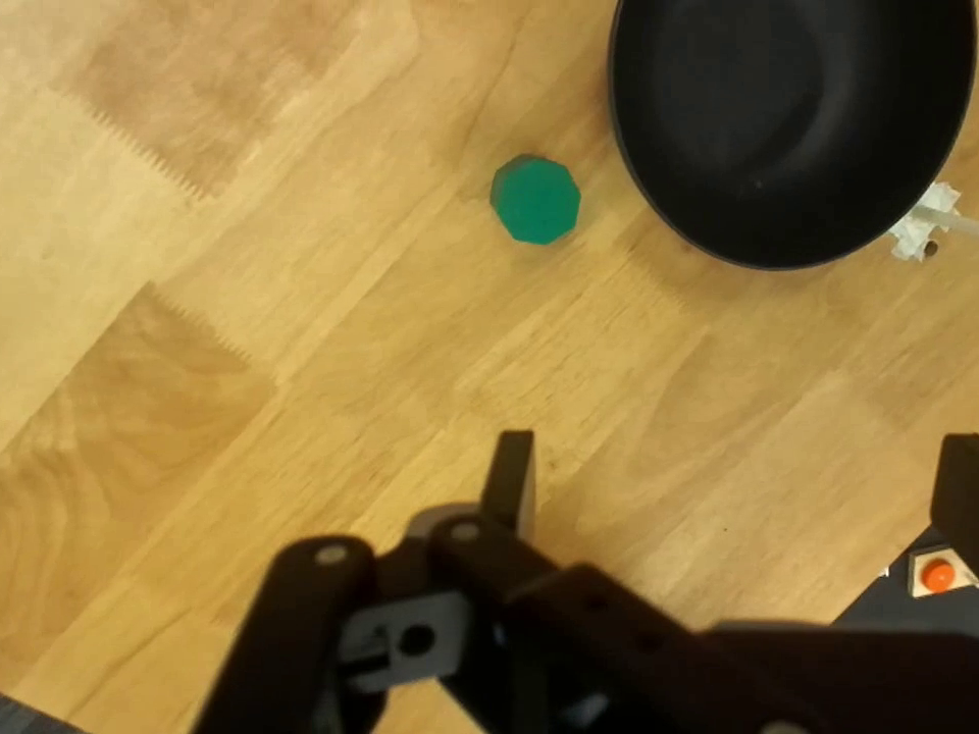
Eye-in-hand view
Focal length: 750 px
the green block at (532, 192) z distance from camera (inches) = 13
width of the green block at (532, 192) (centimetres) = 4
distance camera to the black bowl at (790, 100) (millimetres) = 390
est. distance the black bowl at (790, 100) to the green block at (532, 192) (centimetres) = 15
